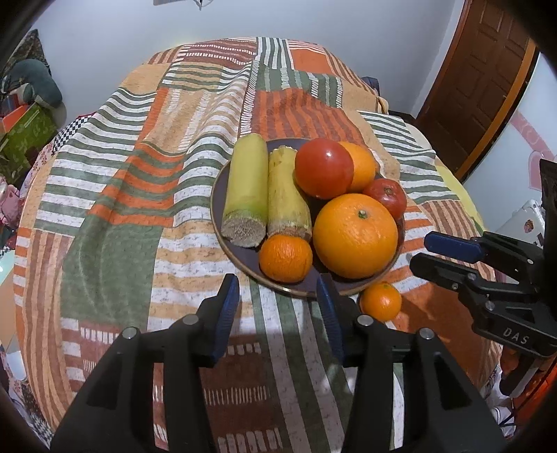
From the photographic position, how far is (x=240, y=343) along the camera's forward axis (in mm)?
135

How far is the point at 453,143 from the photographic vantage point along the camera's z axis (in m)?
1.37

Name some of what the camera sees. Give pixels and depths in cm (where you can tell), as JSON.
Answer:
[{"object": "dark plate", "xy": [243, 260], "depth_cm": 16.3}, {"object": "wooden door", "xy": [477, 80]}, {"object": "small mandarin", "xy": [285, 258], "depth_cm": 14.0}]

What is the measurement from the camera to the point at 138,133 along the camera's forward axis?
0.842 ft

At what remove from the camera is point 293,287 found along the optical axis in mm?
154

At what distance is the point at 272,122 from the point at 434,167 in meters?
0.31

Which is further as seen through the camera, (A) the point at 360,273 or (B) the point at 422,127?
(B) the point at 422,127

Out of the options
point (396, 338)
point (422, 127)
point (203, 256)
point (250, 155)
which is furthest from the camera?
point (422, 127)

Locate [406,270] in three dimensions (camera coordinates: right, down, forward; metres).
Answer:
(0.125, 0.045, 0.181)

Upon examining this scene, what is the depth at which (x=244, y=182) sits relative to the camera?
170 mm

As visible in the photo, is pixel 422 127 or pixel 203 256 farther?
pixel 422 127

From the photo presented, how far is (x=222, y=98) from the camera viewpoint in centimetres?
28.3

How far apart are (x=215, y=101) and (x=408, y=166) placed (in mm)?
333

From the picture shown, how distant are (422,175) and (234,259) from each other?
12.47 inches

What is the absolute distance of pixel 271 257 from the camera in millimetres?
141

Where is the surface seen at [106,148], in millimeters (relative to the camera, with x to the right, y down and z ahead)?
(-248, -110, 217)

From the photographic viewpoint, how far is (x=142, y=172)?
0.686 ft

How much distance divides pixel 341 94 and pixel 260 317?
48.5cm
